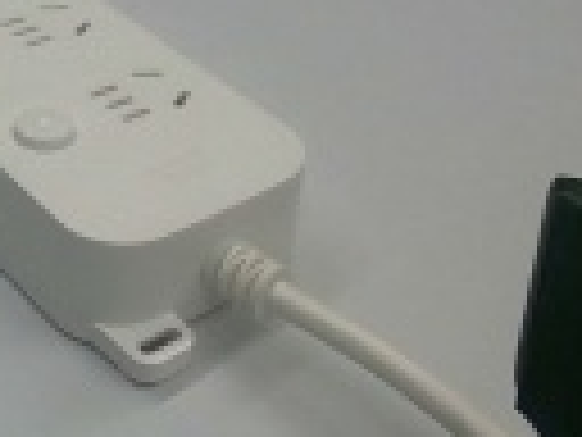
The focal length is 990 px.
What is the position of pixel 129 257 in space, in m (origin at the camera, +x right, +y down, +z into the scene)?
(-0.035, 0.008, 0.207)

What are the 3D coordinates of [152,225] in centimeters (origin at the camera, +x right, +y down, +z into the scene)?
(-3.0, 0.1, 21.0)

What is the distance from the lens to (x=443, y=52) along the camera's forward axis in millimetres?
355

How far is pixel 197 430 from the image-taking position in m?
0.21

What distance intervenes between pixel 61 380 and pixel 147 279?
0.03 metres

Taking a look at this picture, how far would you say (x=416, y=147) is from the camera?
30.7cm

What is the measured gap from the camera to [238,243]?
0.738ft

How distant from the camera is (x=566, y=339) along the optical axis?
4.14 inches

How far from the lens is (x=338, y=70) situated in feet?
1.10

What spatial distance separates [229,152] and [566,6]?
0.21 m

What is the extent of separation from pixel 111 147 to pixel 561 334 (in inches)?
5.68

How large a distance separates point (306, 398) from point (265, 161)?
0.06 meters

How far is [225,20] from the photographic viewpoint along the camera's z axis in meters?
0.35

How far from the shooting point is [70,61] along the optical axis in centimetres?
25.6

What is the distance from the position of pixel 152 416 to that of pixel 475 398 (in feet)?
0.24

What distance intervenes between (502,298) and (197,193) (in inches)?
3.34

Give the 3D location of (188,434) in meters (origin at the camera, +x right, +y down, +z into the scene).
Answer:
(-0.022, 0.046, 0.207)

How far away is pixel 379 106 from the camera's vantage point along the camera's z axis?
1.053 feet
